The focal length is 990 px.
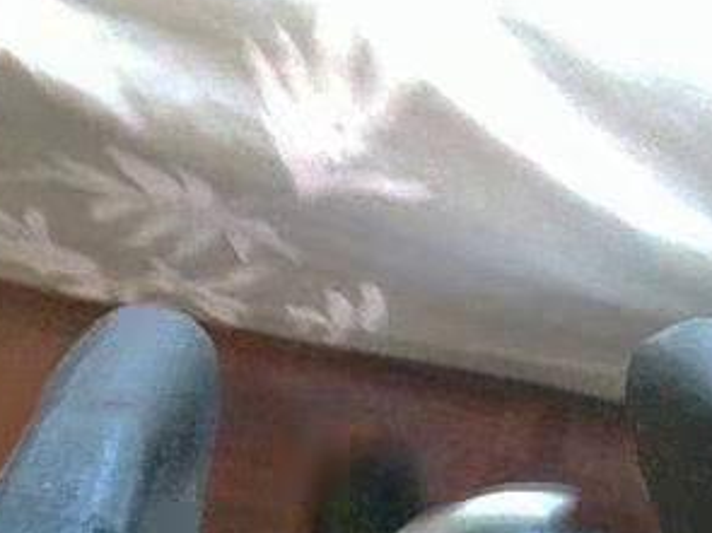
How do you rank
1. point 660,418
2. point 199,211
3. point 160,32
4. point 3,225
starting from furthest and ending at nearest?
point 3,225, point 199,211, point 160,32, point 660,418

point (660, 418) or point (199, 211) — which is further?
point (199, 211)

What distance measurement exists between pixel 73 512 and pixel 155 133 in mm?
203

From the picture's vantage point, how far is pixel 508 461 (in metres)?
0.659

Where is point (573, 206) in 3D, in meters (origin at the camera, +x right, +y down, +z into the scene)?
(0.057, -0.016, 0.258)

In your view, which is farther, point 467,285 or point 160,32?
point 467,285

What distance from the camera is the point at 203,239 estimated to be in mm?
316

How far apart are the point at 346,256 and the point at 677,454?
0.213 meters

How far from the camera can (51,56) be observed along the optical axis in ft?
0.811

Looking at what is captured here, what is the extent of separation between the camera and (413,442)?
0.656m

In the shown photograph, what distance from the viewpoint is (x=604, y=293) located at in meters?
0.278

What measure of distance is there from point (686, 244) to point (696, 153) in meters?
0.026

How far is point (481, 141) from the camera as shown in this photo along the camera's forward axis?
9.87 inches

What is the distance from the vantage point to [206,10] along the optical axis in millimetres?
240

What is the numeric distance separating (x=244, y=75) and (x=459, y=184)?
62 mm

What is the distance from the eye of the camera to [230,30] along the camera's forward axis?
0.242 metres

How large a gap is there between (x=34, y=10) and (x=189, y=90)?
1.66 inches

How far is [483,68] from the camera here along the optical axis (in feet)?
0.802

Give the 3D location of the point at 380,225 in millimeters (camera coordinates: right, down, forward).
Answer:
(6, -11, 271)

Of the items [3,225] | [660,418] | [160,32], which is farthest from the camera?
[3,225]

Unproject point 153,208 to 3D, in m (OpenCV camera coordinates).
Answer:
(-0.062, -0.018, 0.296)

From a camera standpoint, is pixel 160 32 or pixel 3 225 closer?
pixel 160 32

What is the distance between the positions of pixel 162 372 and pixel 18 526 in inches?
1.00
